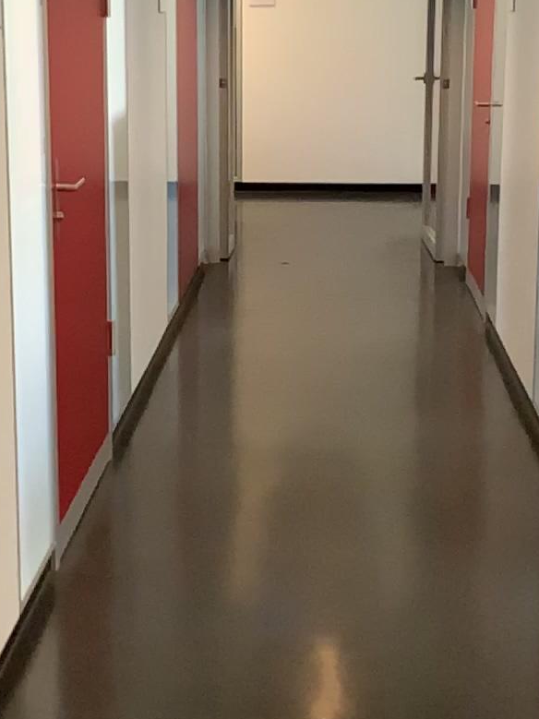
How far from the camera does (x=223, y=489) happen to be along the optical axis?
475cm

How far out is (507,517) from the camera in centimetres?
455

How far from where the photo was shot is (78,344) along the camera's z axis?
172 inches

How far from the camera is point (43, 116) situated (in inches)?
152

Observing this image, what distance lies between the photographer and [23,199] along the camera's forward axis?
135 inches

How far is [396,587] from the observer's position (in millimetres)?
4022

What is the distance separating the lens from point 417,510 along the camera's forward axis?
459 centimetres

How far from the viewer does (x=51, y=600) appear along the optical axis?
3.85 metres
